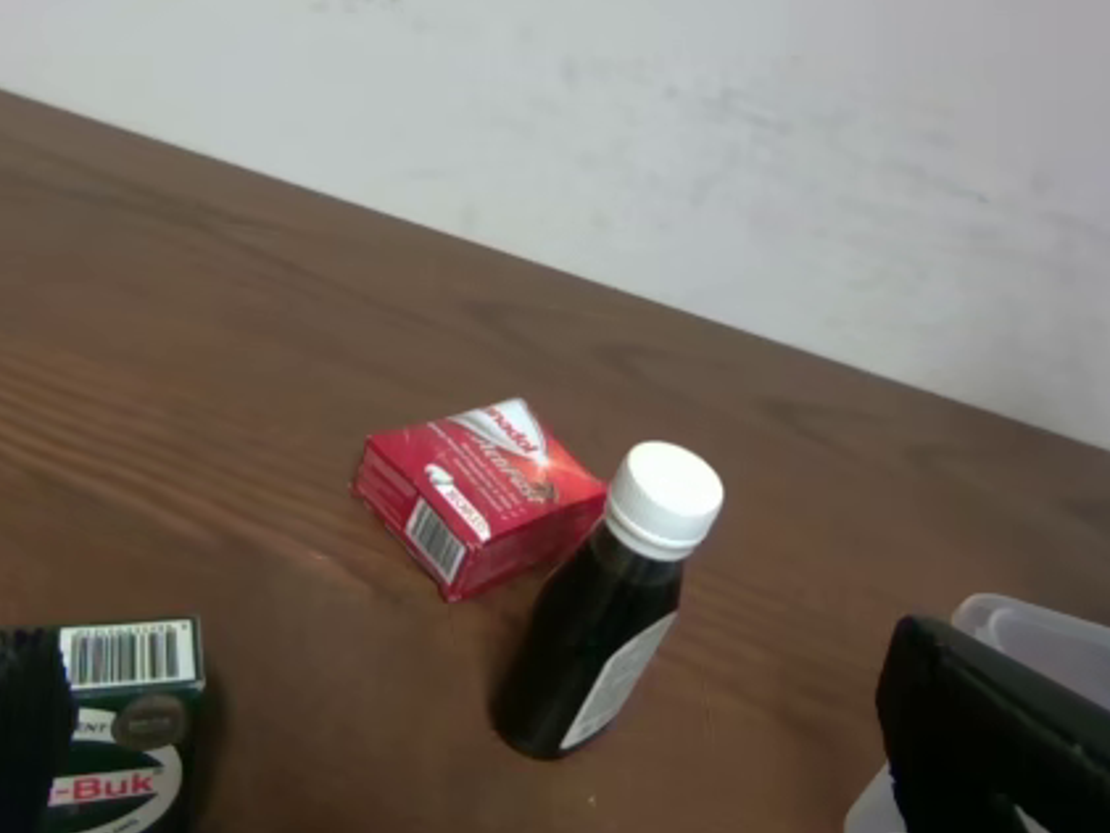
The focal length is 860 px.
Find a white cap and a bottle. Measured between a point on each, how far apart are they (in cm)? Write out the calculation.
White cap: pixel (668, 491), depth ≈ 24.2 cm
Bottle: pixel (610, 599), depth ≈ 25.4 cm
Offset in the image plane ≈ 3.7 cm
Depth offset = 25.4 − 24.2 = 1.2 cm
Total distance = √(offset in the image plane² + depth offset²) = √(3.7² + 1.2²) = 3.9 cm
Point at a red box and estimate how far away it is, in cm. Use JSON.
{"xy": [481, 491], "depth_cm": 33.4}
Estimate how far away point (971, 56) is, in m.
0.520
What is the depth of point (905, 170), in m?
0.558
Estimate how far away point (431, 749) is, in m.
0.277
